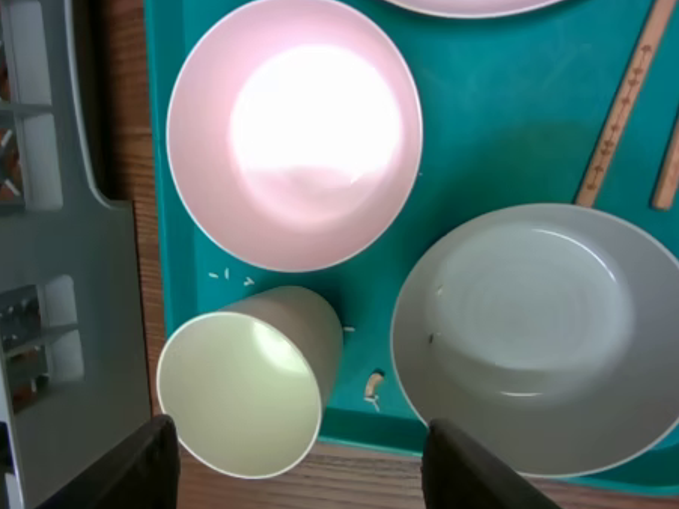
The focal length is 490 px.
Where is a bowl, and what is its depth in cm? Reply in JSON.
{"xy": [294, 130], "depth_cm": 25.6}
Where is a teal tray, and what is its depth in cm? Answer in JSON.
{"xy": [518, 76], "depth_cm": 22.4}
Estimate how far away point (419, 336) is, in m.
0.245
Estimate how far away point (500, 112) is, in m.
0.229
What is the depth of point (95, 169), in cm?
27.8
